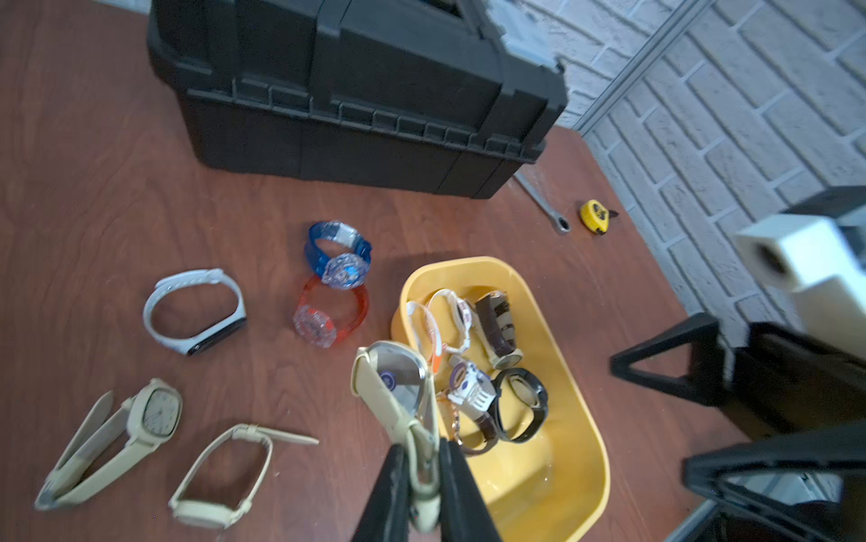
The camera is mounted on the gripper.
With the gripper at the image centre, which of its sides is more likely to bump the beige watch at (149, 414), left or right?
left
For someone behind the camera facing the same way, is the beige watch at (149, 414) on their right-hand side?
no
